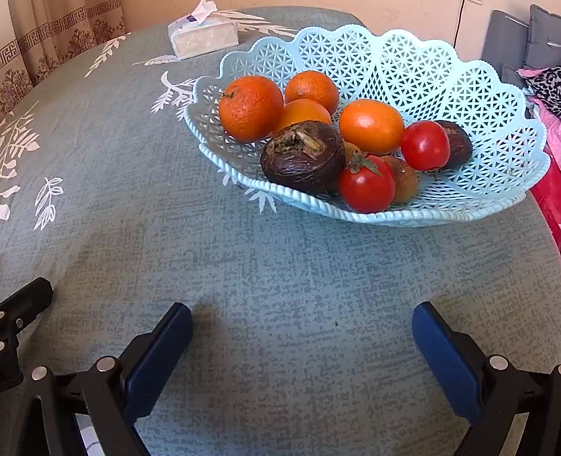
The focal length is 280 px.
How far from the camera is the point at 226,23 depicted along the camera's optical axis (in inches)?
11.72

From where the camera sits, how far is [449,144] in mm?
121

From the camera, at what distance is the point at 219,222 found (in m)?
0.146

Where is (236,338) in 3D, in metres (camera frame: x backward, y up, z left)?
(-0.107, -0.046, 0.019)

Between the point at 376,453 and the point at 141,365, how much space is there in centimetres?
8.7

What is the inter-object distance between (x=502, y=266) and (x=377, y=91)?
0.172 meters

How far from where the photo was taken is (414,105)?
190 mm

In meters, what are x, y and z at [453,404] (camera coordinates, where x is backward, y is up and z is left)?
(-0.060, -0.055, -0.053)

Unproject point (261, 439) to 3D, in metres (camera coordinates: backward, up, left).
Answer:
(-0.079, -0.078, 0.008)

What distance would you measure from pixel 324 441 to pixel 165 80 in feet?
1.164

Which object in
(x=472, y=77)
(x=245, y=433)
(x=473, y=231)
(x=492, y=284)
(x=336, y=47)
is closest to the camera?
(x=245, y=433)

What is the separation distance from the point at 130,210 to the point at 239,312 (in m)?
0.100

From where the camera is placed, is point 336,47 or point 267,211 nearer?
point 267,211

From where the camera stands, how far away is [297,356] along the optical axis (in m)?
0.100

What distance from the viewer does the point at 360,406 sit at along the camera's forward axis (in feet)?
0.277

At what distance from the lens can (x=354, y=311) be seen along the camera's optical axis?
0.110 meters

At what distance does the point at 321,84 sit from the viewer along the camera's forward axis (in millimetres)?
167

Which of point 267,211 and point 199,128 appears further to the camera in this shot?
point 267,211

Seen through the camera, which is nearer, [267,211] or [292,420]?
[292,420]

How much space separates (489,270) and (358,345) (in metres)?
0.081

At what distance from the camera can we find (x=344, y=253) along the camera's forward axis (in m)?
0.129

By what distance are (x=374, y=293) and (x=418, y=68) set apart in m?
0.195

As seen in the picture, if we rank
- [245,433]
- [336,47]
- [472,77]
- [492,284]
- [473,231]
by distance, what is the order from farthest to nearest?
1. [336,47]
2. [472,77]
3. [473,231]
4. [492,284]
5. [245,433]
